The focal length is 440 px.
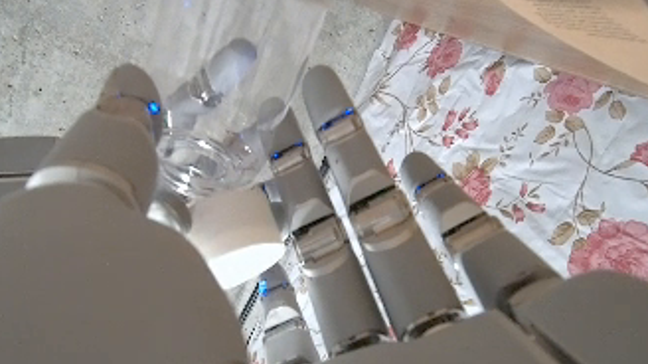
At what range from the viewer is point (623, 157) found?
52.4cm

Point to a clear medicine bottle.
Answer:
(204, 113)

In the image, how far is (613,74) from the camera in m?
0.504

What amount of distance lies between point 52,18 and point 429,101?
1.892ft

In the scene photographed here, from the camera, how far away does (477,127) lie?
26.49 inches

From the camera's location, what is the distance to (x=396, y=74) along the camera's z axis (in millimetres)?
803

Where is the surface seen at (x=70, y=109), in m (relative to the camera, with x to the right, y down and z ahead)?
(-0.410, -0.105, 0.683)

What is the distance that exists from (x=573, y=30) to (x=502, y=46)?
1.454 ft

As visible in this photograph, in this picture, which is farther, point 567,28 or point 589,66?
point 589,66

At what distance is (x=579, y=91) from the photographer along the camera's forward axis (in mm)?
580

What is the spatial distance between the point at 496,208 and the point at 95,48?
62.5 cm

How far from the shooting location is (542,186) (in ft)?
1.908

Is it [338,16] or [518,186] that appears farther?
[338,16]

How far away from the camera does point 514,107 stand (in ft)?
2.096

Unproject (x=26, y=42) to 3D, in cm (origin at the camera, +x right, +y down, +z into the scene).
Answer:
(-43.3, -18.4, 62.0)

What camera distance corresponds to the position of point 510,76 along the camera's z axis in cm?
65.3

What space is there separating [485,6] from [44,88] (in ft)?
2.006

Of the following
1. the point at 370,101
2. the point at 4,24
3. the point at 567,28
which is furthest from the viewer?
the point at 370,101
